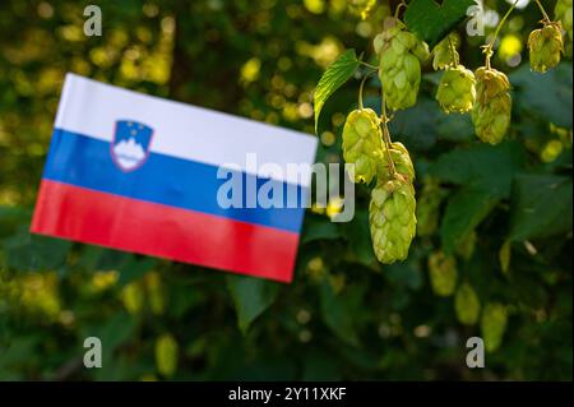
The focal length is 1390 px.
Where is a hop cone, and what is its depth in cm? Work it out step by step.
Position in the image: (401, 65)
Opposite edges: (399, 22), (401, 109)
Size in the image = √((401 - 399)² + (109 - 22)²) = 87 px
True size ≈ 4.3 cm
Depth = focal length × true size / size in the image = 1390 × 4.3 / 87 = 68.7 cm
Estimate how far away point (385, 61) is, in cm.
68.7
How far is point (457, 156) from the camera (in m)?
1.011
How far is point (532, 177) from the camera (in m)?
0.987
